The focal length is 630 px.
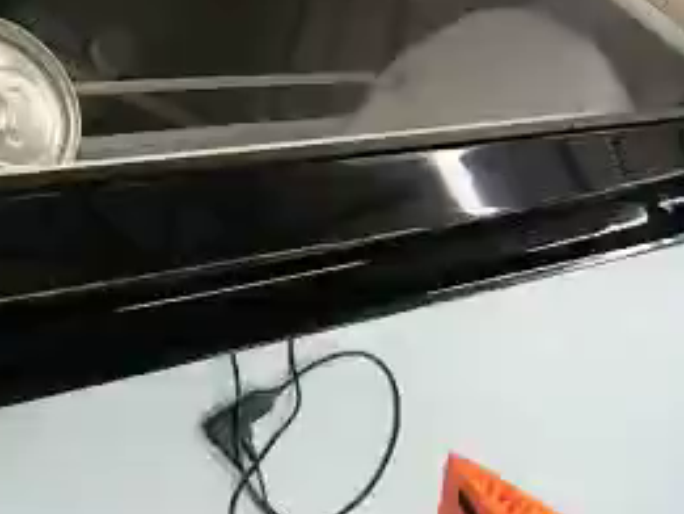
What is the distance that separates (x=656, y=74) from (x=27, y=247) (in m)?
0.23

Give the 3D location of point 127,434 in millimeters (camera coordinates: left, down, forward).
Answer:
(314, 259, 865)

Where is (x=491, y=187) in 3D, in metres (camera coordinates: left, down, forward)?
(-0.035, -0.017, 0.174)

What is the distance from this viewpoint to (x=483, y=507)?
0.528 feet

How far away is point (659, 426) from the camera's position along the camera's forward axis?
162.7cm

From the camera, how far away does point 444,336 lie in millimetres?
1260

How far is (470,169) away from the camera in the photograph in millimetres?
171

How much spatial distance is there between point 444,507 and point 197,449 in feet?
2.70

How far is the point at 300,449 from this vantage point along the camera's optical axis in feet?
3.43

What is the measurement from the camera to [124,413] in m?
0.87

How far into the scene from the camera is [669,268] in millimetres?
1713

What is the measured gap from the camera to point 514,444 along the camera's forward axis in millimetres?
1342

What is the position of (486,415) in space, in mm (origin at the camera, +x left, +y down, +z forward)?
(-274, 314, 1303)

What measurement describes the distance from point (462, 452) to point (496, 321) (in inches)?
10.63

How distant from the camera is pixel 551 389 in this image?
142.3 centimetres

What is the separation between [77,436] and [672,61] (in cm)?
80.7

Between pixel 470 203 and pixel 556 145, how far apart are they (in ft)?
0.12
